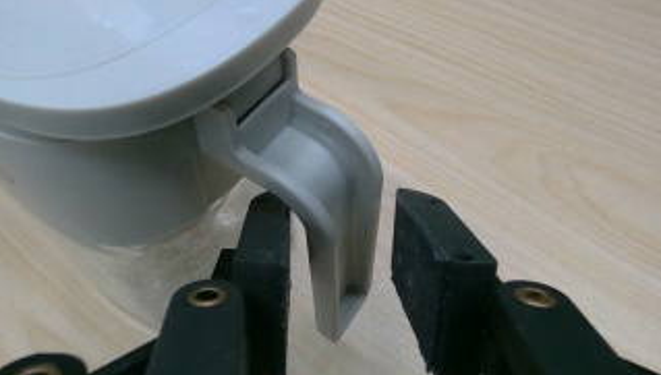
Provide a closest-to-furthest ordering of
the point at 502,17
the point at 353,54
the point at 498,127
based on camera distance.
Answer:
1. the point at 498,127
2. the point at 353,54
3. the point at 502,17

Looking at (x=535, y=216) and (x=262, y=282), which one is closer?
(x=262, y=282)

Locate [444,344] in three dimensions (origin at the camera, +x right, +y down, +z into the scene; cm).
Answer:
(2.0, 2.7, 7.8)

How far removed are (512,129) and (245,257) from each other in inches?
7.30

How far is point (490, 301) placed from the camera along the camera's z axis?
0.249 feet

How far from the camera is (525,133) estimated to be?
223mm

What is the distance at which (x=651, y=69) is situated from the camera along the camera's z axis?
0.259m

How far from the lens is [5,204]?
181 mm

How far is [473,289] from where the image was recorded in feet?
0.249

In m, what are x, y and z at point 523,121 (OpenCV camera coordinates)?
(0.094, -0.032, 0.228)

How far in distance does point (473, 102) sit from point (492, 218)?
0.230 ft

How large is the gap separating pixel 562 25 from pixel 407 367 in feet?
0.756

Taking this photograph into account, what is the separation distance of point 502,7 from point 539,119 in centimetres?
9.7

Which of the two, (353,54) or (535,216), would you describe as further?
(353,54)

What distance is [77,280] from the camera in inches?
6.43

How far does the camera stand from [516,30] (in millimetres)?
274

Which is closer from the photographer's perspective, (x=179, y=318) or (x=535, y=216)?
(x=179, y=318)

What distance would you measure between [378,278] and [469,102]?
11.2 centimetres

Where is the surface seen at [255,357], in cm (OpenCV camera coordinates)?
(-1.3, 2.9, 7.6)

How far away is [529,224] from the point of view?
0.628 feet

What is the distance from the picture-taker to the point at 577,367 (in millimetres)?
57

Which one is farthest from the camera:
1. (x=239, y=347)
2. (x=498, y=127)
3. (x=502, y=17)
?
(x=502, y=17)

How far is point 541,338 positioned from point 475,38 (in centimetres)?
23.7
